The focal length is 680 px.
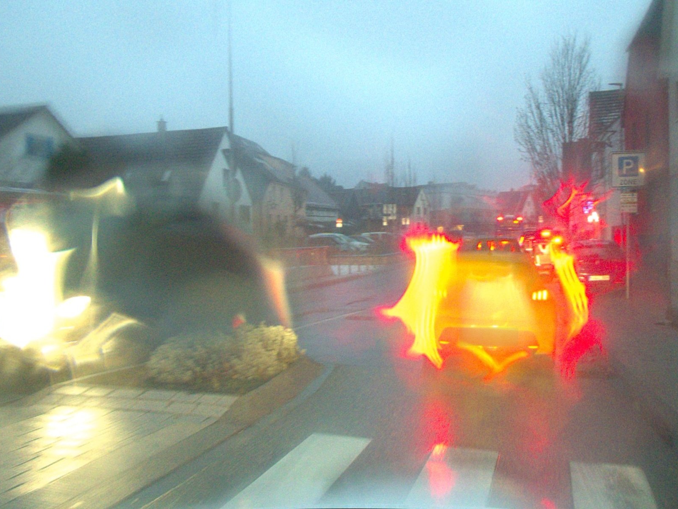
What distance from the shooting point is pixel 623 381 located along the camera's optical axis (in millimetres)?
7985

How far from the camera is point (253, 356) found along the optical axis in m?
7.95

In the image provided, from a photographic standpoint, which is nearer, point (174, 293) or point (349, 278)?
point (174, 293)

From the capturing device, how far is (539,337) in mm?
8190

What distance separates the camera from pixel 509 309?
8226mm

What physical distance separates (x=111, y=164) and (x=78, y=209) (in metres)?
18.2

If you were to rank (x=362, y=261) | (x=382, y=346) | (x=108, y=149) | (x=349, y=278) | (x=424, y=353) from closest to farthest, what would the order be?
(x=424, y=353), (x=382, y=346), (x=349, y=278), (x=362, y=261), (x=108, y=149)

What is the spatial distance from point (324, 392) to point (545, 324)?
2.87m

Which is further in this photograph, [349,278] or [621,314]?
[349,278]

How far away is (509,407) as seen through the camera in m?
8.11

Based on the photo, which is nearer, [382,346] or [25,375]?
[25,375]

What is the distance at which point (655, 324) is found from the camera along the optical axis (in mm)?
12216

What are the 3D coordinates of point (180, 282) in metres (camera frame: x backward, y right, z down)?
(-8.27, -1.91, 0.32)

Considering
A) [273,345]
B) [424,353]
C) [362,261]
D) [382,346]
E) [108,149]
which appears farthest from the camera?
[108,149]

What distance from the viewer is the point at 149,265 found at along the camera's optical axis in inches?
400

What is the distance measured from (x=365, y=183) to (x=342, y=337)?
45.3 meters

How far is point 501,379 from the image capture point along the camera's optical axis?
8.06 meters

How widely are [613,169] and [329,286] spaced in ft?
31.8

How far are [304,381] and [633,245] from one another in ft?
92.6

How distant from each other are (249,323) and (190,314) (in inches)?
28.2

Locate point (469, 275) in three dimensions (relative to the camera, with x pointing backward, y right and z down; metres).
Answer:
(-8.42, 1.61, 0.24)

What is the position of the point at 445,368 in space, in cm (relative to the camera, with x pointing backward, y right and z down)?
(-836, 131, 133)

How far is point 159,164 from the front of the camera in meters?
50.8
